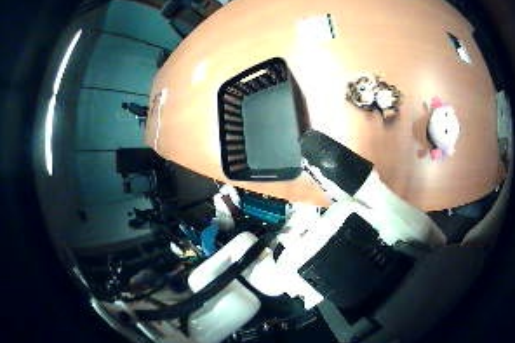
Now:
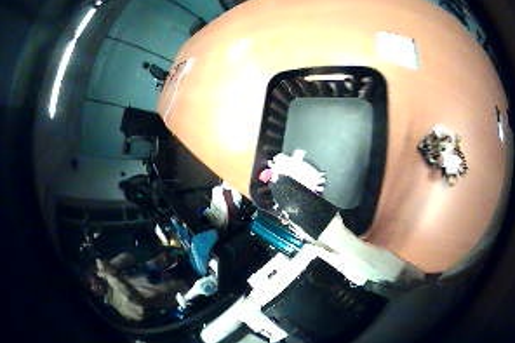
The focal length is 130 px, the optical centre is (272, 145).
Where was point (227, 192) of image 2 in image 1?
[225, 197]
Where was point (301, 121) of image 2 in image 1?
[253, 113]
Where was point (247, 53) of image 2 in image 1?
[207, 73]
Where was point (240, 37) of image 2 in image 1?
[199, 61]
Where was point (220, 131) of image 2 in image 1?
[201, 141]
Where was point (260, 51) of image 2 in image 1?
[215, 69]
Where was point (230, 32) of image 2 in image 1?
[191, 58]
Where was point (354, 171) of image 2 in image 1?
[297, 136]
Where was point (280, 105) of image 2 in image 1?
[234, 107]
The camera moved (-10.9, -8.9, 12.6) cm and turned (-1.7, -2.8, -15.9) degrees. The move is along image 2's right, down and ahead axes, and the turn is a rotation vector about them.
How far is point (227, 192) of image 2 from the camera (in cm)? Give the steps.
In image 1: (225, 197)
Lens distortion: small
Without the rotation = (225, 197) rotated by (1.7, 2.8, 15.9) degrees = (221, 178)
Shift in y = 178 − 192 = -14 px
Pixels from centre = 178 − 145 = 33 px
Depth = (focal length × move down − pixels from centre × move ahead) / shift = (130 × (-8.9) − 33 × 12.6) / (-14) = (-1157 − 415.8) / (-14) = -1572.8 / (-14) = 112.3 cm
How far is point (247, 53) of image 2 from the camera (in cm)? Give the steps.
In image 1: (207, 73)
Lens distortion: too large to triangulate
Depth by eye ≈ 60.8 cm
